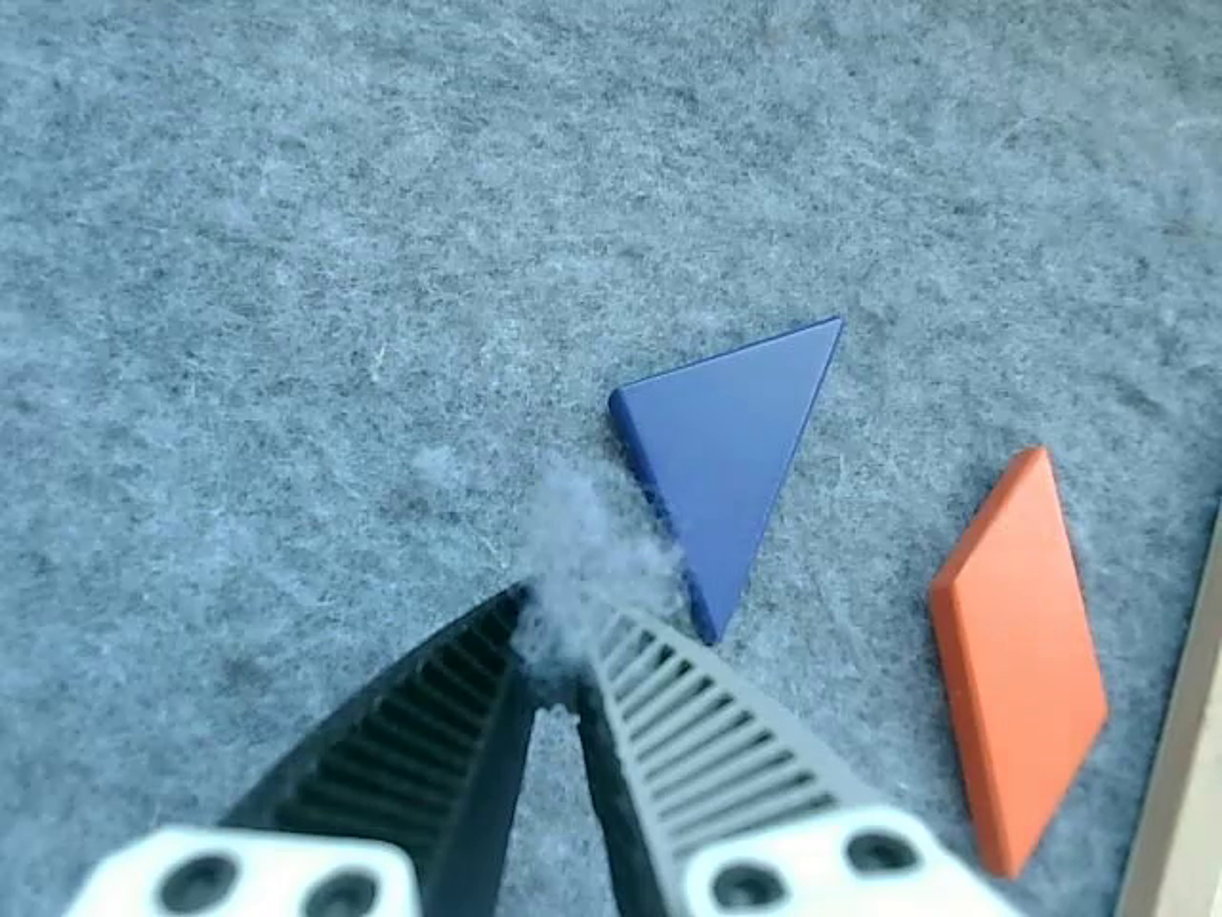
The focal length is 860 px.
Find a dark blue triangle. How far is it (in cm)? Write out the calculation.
Position in the image: (730, 449)
Edge pixels: (611, 419), (783, 483)
Span in the image = sqrt((783 - 611)**2 + (483 - 419)**2) = 184 px
Real span ~ 3.1 cm
Depth = focal length * real span / span in the image = 860 * 3.1 / 184 = 14.5 cm
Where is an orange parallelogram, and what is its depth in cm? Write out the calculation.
Position in the image: (1016, 652)
Edge pixels: (941, 678), (1095, 648)
Span in the image = sqrt((1095 - 941)**2 + (678 - 648)**2) = 157 px
Real span ~ 2.7 cm
Depth = focal length * real span / span in the image = 860 * 2.7 / 157 = 14.8 cm
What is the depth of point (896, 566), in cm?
15.3
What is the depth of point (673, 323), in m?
0.158
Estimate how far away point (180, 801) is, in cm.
13.0
